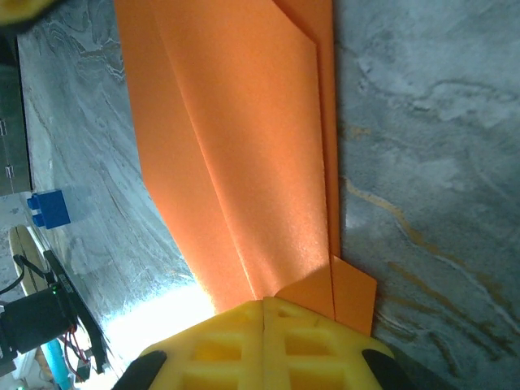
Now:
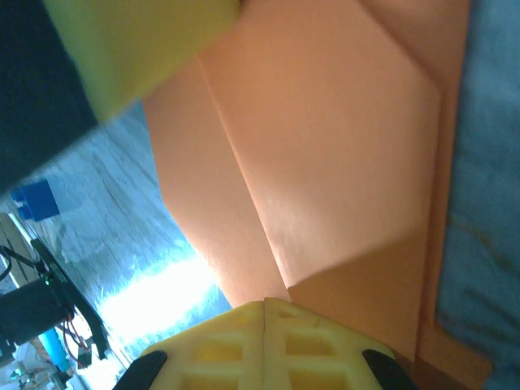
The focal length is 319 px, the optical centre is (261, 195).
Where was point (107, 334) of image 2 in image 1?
[106, 346]
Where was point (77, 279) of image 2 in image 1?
[82, 289]
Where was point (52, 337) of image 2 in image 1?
[56, 354]
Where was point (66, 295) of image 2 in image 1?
[70, 305]
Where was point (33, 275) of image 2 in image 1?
[42, 285]
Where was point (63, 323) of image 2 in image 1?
[66, 335]
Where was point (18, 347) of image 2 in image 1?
[20, 355]
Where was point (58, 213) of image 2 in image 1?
[68, 222]
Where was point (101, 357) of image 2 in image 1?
[98, 371]
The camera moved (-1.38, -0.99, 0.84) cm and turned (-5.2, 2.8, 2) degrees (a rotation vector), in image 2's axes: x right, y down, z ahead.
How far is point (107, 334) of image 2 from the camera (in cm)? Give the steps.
In image 1: (106, 346)
Lens distortion: small
Without the rotation = (106, 346) rotated by (5.2, -2.8, -2) degrees = (98, 321)
Disparity in y = 321 - 334 = -13 px
Pixels from centre = 321 - 195 = 126 px
Depth = (focal length × move down - pixels from centre × move ahead) / disparity = (319 × (-0.99) - 126 × 0.84) / (-13) = (-315.81 - 105.84) / (-13) = -421.65 / (-13) = 32.4 cm
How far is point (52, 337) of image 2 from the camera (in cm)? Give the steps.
In image 1: (56, 354)
Lens distortion: small
Without the rotation = (56, 354) rotated by (5.2, -2.8, -2) degrees = (48, 331)
Disparity in y = 331 - 337 = -6 px, too small to triangulate
Estimated depth ≈ 72.2 cm
